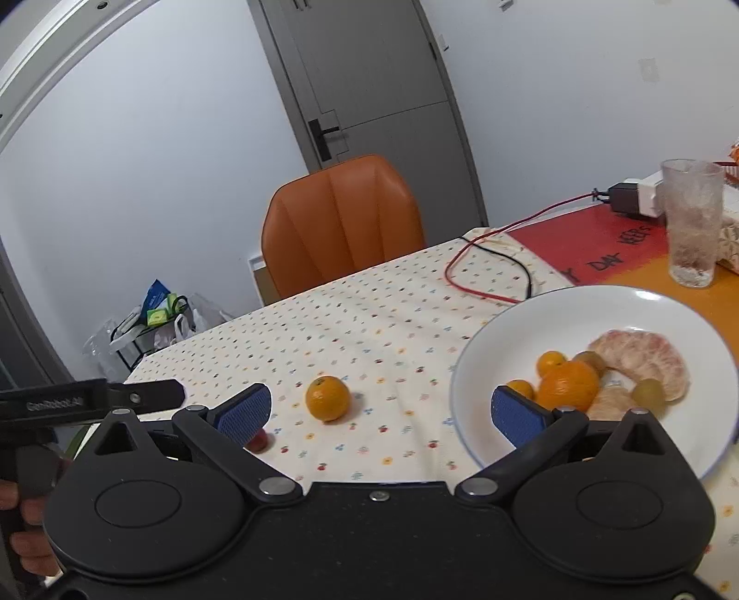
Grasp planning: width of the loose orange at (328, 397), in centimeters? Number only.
4

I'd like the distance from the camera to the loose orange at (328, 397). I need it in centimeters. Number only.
28

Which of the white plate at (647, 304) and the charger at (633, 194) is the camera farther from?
charger

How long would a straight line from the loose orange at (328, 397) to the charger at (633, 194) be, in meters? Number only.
0.51

